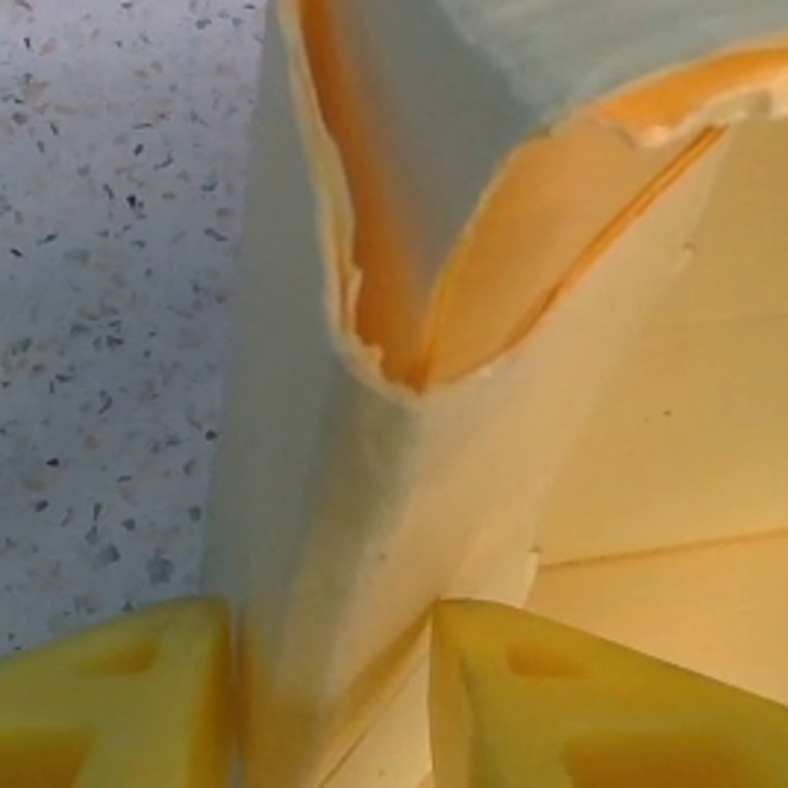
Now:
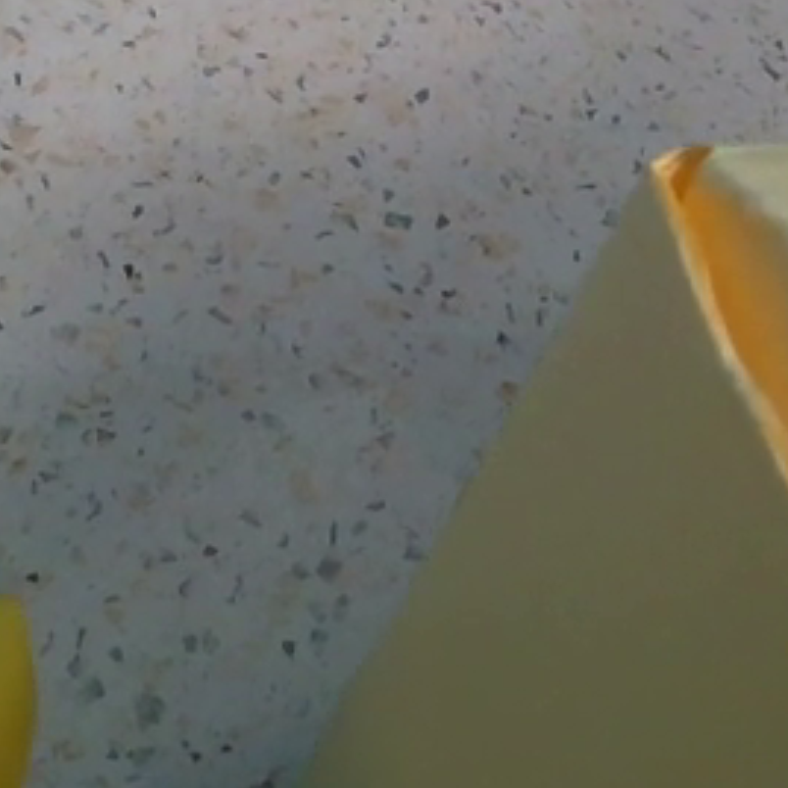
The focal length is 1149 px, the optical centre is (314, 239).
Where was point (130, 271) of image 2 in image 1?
[133, 201]
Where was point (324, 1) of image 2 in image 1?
out of view
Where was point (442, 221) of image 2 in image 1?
hidden
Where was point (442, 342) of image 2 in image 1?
hidden
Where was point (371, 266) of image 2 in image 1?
hidden
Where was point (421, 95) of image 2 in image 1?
hidden
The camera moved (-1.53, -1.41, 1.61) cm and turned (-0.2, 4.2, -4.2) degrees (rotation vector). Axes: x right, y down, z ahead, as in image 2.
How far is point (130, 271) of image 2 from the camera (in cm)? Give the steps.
Match in image 1: (133, 201)
Lens distortion: small
Corrected for the turn = (133, 201) rotated by (0.2, -4.2, 4.2) degrees = (49, 180)
Disparity in y = 180 - 271 = -91 px
Pixels from centre = 180 - 239 = -59 px
Depth = (focal length * move down - pixels from centre * move ahead) / disparity = (1149 * (-1.41) - (-59) * 1.61) / (-91) = (-1620.09 - (-94.99)) / (-91) = -1525.1 / (-91) = 16.8 cm
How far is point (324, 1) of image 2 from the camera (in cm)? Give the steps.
Match in image 1: out of view, so can't triangulate
Estimated depth ~ 20.8 cm
